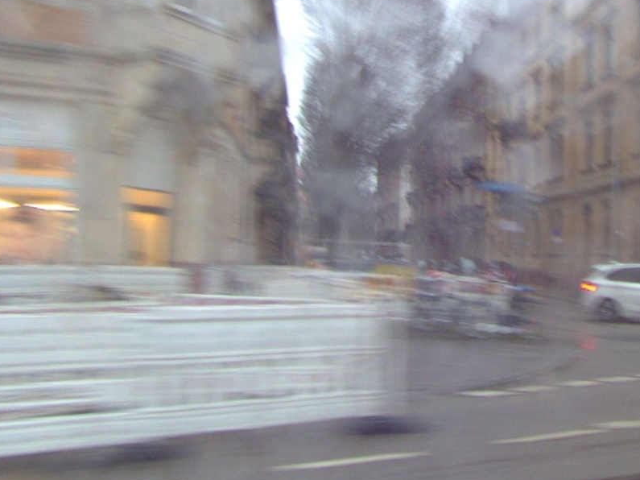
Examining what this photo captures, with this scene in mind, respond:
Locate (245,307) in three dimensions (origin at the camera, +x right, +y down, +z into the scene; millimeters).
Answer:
(-736, 666, 8323)

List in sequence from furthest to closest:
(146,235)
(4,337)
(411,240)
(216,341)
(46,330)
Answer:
1. (411,240)
2. (146,235)
3. (46,330)
4. (216,341)
5. (4,337)

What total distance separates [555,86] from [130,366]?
118ft

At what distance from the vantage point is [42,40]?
15.6m

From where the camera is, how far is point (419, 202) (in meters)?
16.0

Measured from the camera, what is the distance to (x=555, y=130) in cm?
3860

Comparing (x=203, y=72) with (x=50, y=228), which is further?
(x=203, y=72)

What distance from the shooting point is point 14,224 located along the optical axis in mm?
7356

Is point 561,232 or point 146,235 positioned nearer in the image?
point 146,235

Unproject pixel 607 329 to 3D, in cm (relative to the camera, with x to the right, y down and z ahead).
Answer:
(770, 230, 2042)

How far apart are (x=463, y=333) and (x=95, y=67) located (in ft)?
28.3

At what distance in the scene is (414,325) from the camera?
16876mm

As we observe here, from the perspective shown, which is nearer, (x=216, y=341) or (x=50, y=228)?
(x=216, y=341)

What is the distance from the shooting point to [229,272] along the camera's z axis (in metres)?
8.18

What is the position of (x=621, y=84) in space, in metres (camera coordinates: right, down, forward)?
(11.92, -5.88, 30.02)

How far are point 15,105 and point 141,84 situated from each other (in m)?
2.28

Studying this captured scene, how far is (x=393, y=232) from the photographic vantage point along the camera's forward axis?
16.8 m

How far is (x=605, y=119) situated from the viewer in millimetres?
33065

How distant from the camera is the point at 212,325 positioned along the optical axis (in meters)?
6.69

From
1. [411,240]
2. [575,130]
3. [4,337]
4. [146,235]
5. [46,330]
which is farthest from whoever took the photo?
[575,130]

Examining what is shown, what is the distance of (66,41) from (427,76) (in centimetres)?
690

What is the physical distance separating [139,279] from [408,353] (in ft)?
32.2

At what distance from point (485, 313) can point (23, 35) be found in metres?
11.0
